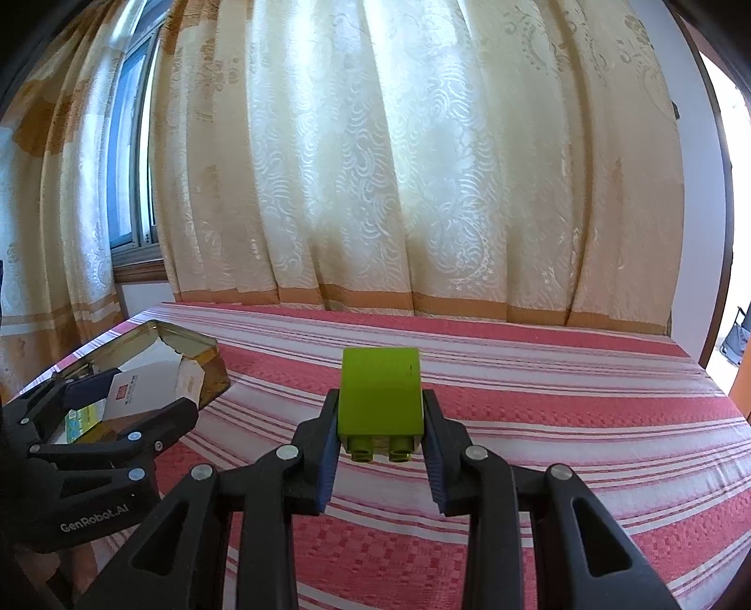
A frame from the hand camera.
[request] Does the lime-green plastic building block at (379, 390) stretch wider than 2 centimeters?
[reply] Yes
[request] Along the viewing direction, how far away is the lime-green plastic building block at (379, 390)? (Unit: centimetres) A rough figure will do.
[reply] 11
